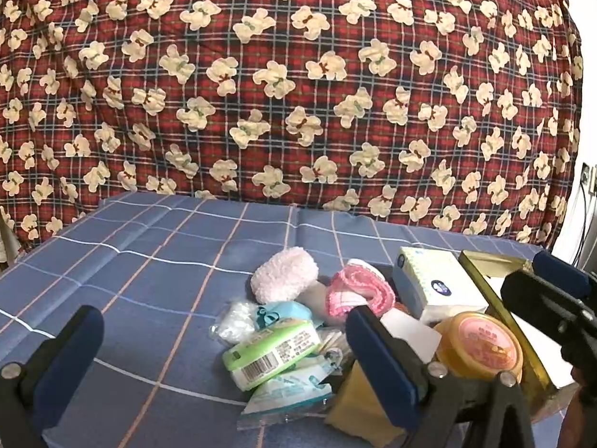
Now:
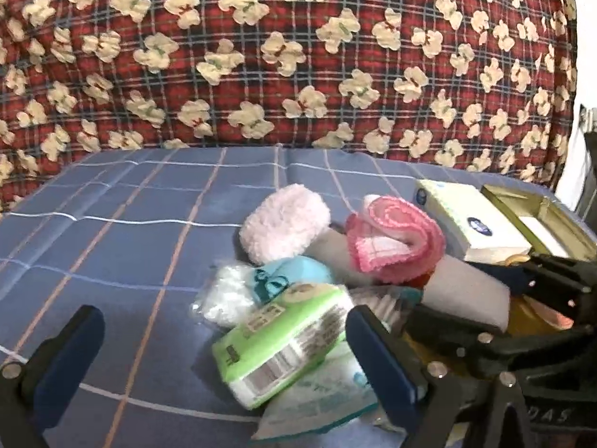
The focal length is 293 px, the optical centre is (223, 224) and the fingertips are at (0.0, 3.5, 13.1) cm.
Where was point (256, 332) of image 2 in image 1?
[253, 344]
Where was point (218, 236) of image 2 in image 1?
[234, 280]
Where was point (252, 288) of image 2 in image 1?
[255, 319]
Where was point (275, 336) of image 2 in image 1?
[263, 346]
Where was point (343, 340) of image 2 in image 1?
[308, 355]
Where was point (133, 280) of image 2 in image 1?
[167, 306]
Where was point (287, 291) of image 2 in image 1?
[277, 322]
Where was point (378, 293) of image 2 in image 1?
[340, 330]
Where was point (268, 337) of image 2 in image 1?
[259, 346]
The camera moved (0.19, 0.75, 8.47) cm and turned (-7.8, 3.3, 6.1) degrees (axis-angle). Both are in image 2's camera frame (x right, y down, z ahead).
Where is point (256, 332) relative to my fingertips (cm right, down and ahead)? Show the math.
Same point in image 1: (253, 344)
Lens distortion: too large to triangulate
Estimated depth ≈ 13.1 cm
Right of the camera ≈ 1.5 cm
Down from the camera ≈ 5.1 cm
From the fingertips = (right, down, depth) − fingertips = (1.5, 5.1, 13.1) − (0.0, 3.5, 13.1) = (1.5, 1.6, 0.0) cm
Would the fingertips close on that exact spot? maybe
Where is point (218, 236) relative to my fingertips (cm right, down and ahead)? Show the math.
Same point in image 1: (234, 280)
Lens distortion: small
Corrected for the turn = (234, 280) rotated by (7.8, -3.3, -6.1) degrees = (221, 239)
Shift in x = 221 − 218 = 3 px, too small to triangulate
Estimated depth ≈ 27.2 cm
Right of the camera = (x − centre x) × depth / focal length = (218 − 223) × 27.2 / 293 = -0.5 cm
Down from the camera = (y − centre y) × depth / focal length = (236 − 224) × 27.2 / 293 = 1.1 cm
From the fingertips = (right, down, depth) − fingertips = (-0.5, 1.1, 27.2) − (0.0, 3.5, 13.1) = (-0.5, -2.4, 14.1) cm
Would the fingertips close on that exact spot? no
